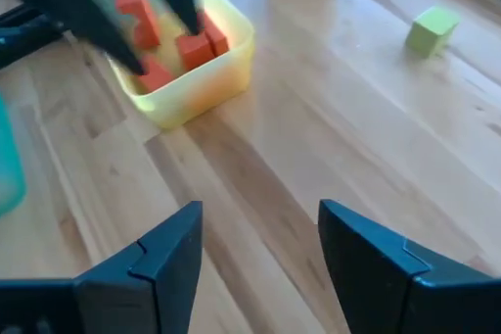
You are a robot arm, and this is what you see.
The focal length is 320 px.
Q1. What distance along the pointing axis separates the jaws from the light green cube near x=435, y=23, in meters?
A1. About 0.234m along the axis.

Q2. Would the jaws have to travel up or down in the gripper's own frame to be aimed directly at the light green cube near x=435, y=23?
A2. It's up.

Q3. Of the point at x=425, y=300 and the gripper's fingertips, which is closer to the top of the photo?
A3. The gripper's fingertips are closer to the top edge than the point at x=425, y=300.

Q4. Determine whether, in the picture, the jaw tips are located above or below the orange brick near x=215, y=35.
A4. In the picture, the jaw tips are below the orange brick near x=215, y=35.

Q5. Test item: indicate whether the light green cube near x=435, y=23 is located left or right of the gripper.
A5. Right!

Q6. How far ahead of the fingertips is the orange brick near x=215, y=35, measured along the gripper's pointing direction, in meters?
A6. Still 0.259m.

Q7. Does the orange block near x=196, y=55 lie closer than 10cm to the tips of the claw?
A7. no

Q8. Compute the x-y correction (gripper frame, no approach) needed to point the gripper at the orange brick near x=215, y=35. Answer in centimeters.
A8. Shift 3.0cm left and 5.9cm up.

